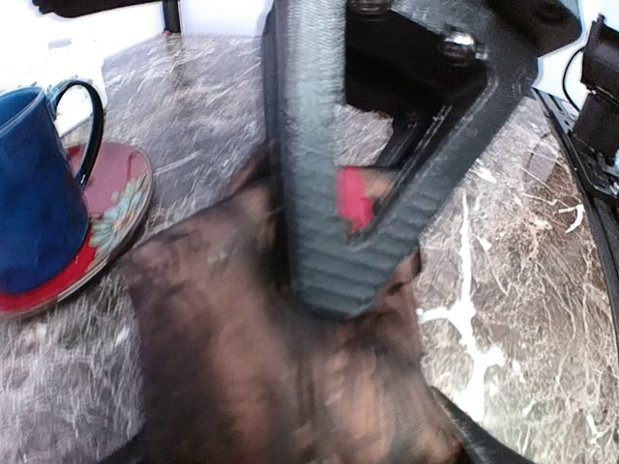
Prompt: Am I to the right of the red floral saucer seen at [119, 188], meaning I should slide left? Return a boolean.
Response: true

Prompt: My fingers need to get to the brown fabric seen at [256, 382]. Left or right, up or down, forward or back, by how much each?
Response: left by 0.9 cm, then up by 4.5 cm, then back by 2.7 cm

Prompt: How far to go forward till I'm level with the red floral saucer seen at [119, 188]?
Response: ~12.6 cm

